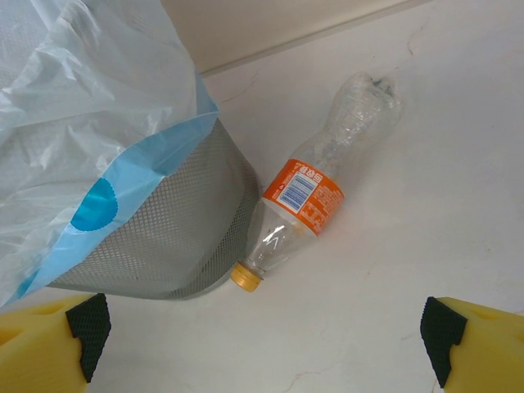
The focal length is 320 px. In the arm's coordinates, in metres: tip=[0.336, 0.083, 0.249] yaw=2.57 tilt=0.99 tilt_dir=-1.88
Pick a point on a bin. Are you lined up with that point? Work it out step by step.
Bin: at (164, 237)
Spot straight below the gripper: (359, 346)
Offset right in the image ≈ -0.122 m
Offset up in the image ≈ 0.073 m
Image right, in the arm's axes = (cos(yaw), sin(yaw)) = (cos(2.57), sin(2.57)) = (-0.841, 0.541)
Image up, in the arm's axes = (-sin(yaw), cos(yaw)) = (-0.541, -0.841)
Move = offset right * image right + offset up * image up = -0.122 * (-0.841, 0.541) + 0.073 * (-0.541, -0.841) = (0.063, -0.127) m
Goal = tip + move = (0.336, 0.083) + (0.063, -0.127) = (0.399, -0.044) m
Length of the move = sqrt(0.063^2 + (-0.127)^2) = 0.142 m
Lined up (within 0.02 m)? 0.142 >= 0.02, so no
